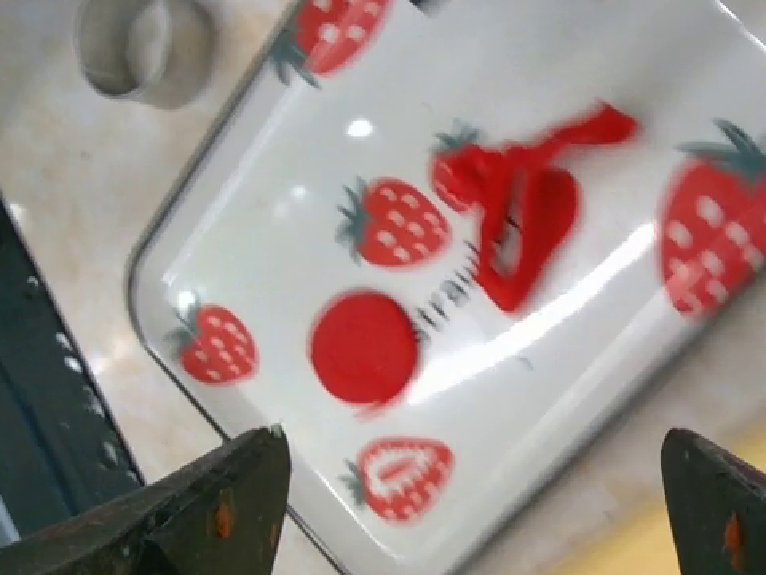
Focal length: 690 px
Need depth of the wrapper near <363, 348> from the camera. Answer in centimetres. ~37 centimetres
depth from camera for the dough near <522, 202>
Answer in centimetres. ~33 centimetres
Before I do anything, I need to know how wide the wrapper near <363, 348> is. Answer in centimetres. ~6 centimetres
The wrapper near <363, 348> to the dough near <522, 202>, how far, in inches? ~5 inches
